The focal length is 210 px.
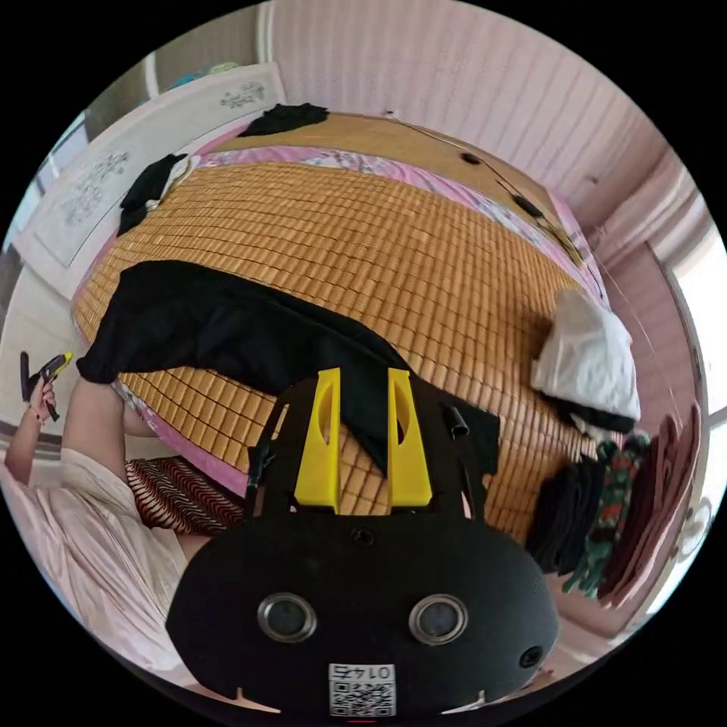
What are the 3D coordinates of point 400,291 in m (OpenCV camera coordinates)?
(0.081, -0.164, 0.420)

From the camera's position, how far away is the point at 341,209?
0.482m

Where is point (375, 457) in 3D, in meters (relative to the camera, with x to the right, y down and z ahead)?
(0.022, 0.136, 0.325)

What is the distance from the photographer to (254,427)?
0.327 metres

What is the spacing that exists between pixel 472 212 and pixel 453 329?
0.500 m

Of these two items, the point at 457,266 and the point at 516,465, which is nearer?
the point at 516,465

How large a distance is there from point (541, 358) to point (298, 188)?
0.824 meters

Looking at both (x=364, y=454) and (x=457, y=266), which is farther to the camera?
(x=457, y=266)

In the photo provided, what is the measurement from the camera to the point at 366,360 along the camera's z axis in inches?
13.98

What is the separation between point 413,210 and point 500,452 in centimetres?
65.6

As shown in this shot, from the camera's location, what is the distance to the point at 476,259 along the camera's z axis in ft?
1.560

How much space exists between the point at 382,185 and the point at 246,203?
1.418ft

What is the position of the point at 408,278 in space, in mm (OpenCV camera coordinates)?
(101, -201, 432)

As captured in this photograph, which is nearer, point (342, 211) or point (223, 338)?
point (223, 338)

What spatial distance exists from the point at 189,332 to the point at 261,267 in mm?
206

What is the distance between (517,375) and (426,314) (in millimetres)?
243

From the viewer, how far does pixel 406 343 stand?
38.7 centimetres

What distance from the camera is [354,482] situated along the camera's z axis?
1.041ft

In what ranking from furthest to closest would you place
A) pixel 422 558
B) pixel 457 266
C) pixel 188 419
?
1. pixel 457 266
2. pixel 188 419
3. pixel 422 558

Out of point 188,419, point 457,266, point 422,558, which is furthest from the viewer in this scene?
point 457,266

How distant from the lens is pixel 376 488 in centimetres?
31.7

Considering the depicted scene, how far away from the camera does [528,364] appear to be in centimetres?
40.6

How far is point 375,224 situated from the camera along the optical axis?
47.4 cm
